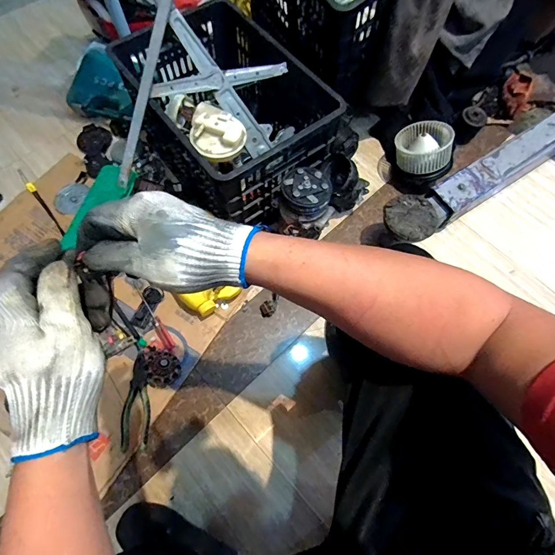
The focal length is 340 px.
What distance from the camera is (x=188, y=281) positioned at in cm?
26.1

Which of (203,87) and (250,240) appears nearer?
(250,240)

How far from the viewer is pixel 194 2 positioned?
3.501 ft

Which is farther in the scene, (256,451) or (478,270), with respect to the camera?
(478,270)

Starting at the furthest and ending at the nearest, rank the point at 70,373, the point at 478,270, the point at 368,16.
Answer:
the point at 478,270
the point at 368,16
the point at 70,373

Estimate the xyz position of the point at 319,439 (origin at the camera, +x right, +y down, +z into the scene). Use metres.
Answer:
(0.092, 0.355, 0.744)

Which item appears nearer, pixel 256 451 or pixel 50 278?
pixel 50 278

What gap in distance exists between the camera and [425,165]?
0.96 metres

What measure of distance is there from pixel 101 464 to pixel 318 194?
731 mm

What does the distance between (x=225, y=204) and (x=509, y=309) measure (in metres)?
0.62

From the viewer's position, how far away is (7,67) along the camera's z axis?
117.9 centimetres

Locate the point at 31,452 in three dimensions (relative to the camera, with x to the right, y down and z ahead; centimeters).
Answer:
(-16.1, 11.4, 22.2)

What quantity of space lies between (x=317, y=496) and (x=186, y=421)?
0.32 m

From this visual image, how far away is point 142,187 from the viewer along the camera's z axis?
0.90 metres

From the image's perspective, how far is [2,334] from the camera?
0.23m

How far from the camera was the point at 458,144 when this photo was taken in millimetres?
1090

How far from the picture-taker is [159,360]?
755 millimetres

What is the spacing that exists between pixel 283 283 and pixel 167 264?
0.09 metres

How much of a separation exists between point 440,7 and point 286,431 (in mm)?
990

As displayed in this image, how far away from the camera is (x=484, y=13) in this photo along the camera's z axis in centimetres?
85.4

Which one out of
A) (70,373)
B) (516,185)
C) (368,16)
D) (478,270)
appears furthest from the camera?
(516,185)

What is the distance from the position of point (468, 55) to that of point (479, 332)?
3.257 feet

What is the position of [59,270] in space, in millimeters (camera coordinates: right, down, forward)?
(-164, -5, 256)
